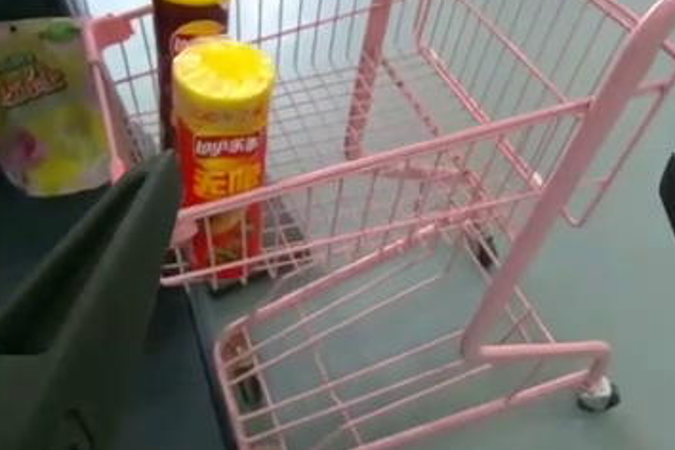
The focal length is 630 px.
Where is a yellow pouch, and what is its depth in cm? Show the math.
Pixel: (31, 100)
Endpoints: (4, 22), (41, 198)
Size in pixels = √((41 - 4)² + (198 - 22)²) = 180 px
True size ≈ 20.1 cm
Distance from the camera = focal length · true size / size in pixels = 630 · 20.1 / 180 = 70.3 cm
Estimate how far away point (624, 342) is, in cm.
122.0
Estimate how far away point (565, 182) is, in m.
0.555
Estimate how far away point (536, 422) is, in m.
1.118
